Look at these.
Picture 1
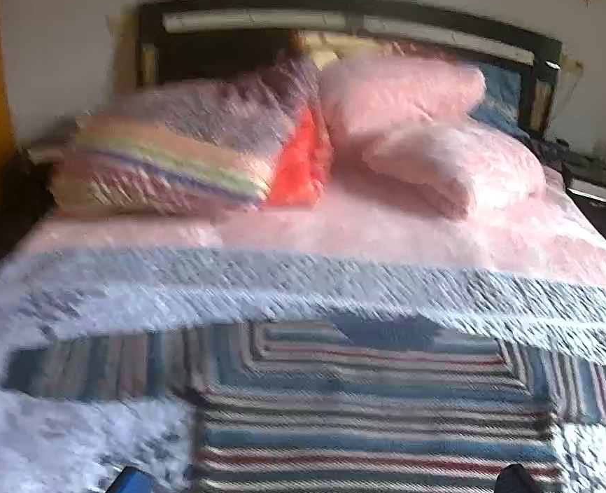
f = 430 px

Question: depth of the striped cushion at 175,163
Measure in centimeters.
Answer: 107.6

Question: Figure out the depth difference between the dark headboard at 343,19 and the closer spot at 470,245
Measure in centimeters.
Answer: 81.2

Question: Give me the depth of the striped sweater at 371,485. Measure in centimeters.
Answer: 47.1

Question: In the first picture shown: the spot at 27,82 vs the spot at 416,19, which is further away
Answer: spot at 27,82

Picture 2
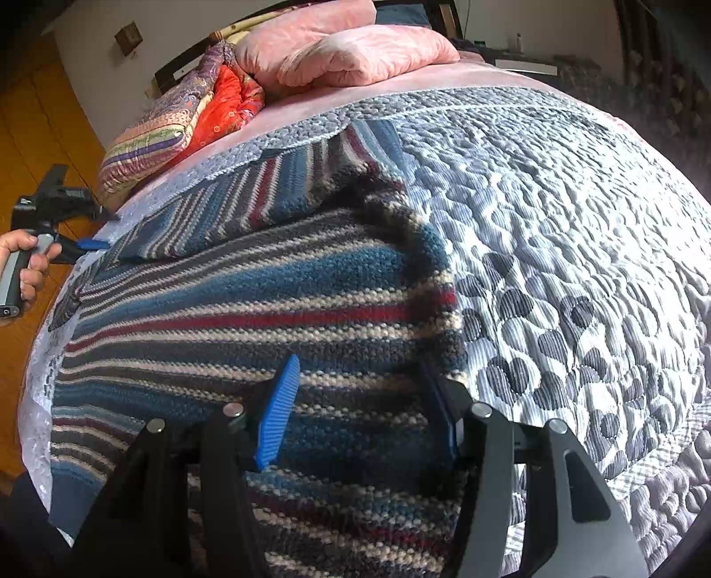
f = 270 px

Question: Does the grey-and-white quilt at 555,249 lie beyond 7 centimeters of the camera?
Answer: yes

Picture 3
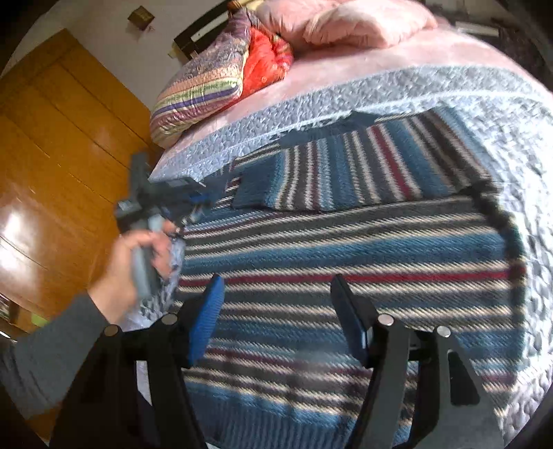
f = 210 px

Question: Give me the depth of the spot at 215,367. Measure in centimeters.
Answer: 24.6

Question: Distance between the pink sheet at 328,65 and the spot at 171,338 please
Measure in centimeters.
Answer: 78.0

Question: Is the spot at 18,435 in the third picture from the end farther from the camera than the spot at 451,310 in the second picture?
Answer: yes

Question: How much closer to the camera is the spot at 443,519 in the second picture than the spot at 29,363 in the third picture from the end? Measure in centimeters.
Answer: 56.4

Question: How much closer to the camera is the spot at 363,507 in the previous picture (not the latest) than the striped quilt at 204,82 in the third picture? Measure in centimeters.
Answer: 49.4

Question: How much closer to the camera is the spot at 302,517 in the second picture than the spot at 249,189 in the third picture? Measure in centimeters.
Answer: 28.4

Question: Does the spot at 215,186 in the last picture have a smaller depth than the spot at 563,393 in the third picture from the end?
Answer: yes

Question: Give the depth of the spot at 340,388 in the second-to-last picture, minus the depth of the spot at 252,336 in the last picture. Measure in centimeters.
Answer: -11.6

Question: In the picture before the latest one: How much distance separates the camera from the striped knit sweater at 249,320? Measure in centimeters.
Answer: 17.4

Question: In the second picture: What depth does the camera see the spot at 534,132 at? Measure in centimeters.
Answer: 24.3

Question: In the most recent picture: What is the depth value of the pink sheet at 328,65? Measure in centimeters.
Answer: 54.3

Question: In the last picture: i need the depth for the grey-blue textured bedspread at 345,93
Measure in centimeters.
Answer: 40.8

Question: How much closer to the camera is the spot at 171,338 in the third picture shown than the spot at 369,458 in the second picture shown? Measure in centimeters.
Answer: 4.3

